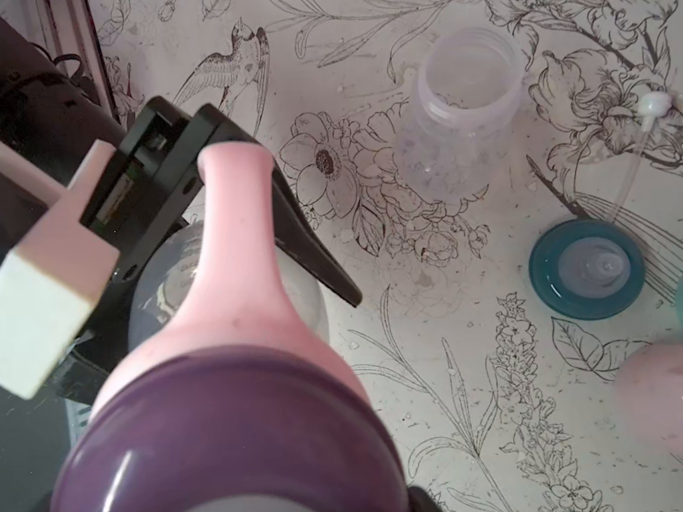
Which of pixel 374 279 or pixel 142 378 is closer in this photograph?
pixel 142 378

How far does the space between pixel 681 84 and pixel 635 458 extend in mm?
253

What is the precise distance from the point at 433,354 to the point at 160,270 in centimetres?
27.9

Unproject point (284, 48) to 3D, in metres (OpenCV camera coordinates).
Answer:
(-0.059, -0.189, 0.444)

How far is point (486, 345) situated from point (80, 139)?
325 mm

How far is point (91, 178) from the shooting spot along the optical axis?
0.125 meters

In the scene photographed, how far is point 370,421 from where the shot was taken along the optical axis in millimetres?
82

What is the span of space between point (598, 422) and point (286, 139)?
0.318 metres

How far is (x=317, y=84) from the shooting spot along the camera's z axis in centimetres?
43.4

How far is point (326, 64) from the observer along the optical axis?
0.436 m

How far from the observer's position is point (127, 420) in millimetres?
66

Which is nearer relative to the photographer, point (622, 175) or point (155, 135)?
point (155, 135)

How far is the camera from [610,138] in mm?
402

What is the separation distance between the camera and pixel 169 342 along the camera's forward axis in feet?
0.254

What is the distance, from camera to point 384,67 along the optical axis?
43.0cm

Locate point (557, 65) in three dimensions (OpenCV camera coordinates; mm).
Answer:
(163, -141, 414)

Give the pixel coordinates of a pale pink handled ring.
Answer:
(228, 256)

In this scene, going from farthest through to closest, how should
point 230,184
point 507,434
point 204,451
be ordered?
point 507,434, point 230,184, point 204,451

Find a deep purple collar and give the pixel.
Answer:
[226,422]
